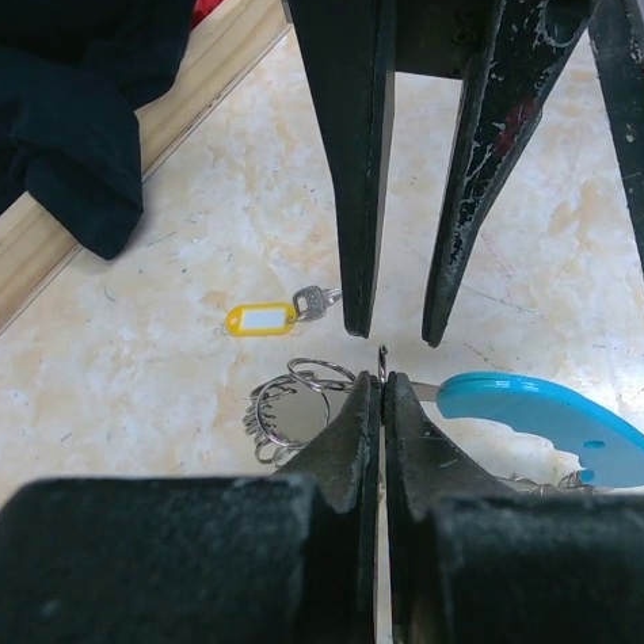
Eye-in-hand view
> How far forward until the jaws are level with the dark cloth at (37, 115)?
24 cm in the pointing direction.
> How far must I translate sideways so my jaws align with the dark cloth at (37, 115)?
It's 23 cm left.
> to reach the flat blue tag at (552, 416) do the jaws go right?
yes
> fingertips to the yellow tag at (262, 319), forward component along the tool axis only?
14 cm.
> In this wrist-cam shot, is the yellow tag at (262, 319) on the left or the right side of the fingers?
That's left.
